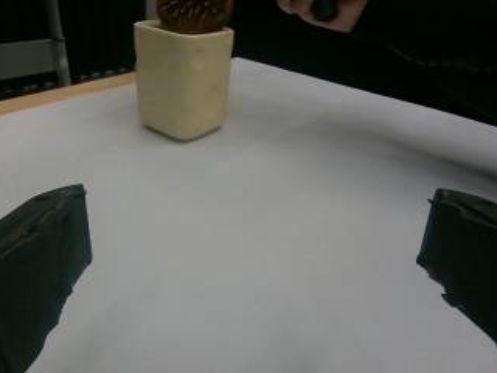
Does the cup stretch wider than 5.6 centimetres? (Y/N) Y.
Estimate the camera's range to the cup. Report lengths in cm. The camera is 32.6 centimetres from the cup.
